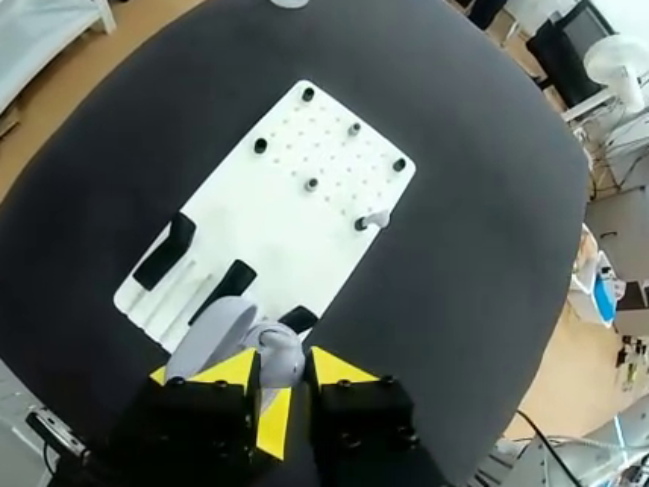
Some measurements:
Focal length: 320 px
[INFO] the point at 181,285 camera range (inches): 10.1
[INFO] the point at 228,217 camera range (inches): 10.8
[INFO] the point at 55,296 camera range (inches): 8.8
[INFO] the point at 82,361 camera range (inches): 8.8
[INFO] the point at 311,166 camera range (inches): 12.0
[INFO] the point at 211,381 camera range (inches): 3.3
